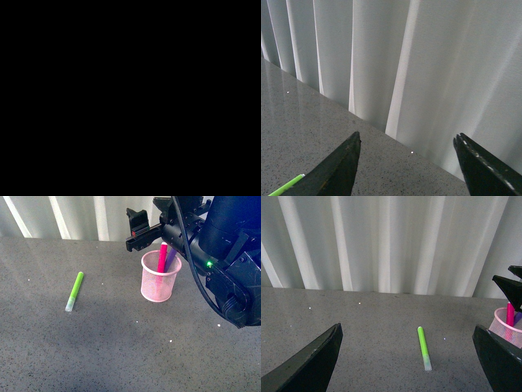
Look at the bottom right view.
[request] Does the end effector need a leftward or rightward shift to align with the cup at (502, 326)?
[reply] right
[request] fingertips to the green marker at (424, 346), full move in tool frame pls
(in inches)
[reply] right: 3.0, down: 9.7 and forward: 8.5
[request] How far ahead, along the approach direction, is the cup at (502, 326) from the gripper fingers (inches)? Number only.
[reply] 8.3
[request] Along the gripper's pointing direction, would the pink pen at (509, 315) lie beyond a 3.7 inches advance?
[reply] Yes.
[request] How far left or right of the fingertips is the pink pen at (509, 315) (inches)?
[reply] right: 10.4
